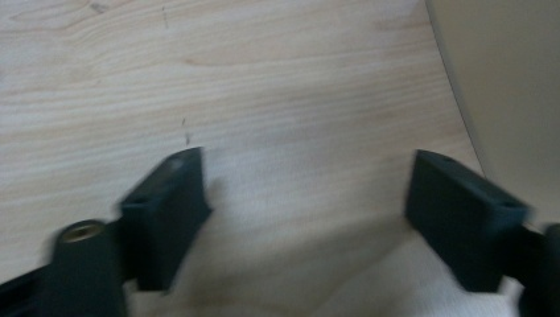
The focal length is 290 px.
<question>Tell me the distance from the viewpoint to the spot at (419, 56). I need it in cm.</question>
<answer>13.7 cm</answer>
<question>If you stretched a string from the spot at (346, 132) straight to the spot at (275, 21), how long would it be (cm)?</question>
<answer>7.1 cm</answer>
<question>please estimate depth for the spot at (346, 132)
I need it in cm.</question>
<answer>12.2 cm</answer>
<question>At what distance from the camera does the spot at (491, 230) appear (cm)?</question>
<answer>6.5 cm</answer>
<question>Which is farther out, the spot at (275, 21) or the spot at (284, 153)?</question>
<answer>The spot at (275, 21)</answer>
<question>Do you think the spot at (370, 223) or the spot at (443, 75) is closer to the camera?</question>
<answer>The spot at (370, 223)</answer>
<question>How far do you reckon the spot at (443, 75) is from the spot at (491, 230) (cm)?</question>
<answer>9.3 cm</answer>
